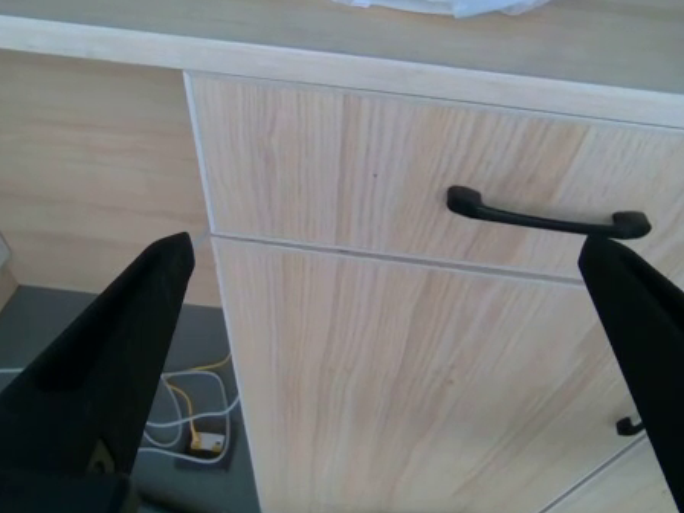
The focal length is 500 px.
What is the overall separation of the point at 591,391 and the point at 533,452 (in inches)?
6.42

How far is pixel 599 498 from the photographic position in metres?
0.693

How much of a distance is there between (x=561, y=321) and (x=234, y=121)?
1.010 ft

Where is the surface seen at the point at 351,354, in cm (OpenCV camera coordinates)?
(1.0, 9.9, 50.0)

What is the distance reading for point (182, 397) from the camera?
1.163 m

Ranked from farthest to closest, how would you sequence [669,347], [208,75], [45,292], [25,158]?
1. [45,292]
2. [25,158]
3. [208,75]
4. [669,347]

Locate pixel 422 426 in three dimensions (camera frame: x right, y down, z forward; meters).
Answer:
(0.097, 0.206, 0.597)

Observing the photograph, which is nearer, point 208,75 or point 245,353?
point 208,75

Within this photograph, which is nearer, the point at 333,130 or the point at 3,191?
the point at 333,130

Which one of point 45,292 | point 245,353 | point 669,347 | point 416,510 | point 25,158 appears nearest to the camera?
point 669,347

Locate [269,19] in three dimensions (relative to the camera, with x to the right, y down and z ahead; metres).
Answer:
(-0.042, -0.138, 0.294)

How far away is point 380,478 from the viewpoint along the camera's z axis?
73.8 centimetres

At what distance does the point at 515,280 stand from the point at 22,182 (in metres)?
1.063

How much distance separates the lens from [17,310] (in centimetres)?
127.3

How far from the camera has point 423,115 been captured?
0.978 ft

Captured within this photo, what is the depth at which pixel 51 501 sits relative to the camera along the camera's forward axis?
0.062 meters

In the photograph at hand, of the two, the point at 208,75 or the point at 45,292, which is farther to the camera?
the point at 45,292

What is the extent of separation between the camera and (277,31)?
286 mm

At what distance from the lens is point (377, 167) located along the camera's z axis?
33.0 cm

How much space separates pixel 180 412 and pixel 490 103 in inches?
42.10

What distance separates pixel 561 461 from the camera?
62.3 centimetres

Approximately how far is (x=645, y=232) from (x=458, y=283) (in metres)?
0.137

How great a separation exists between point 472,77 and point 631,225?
150 mm
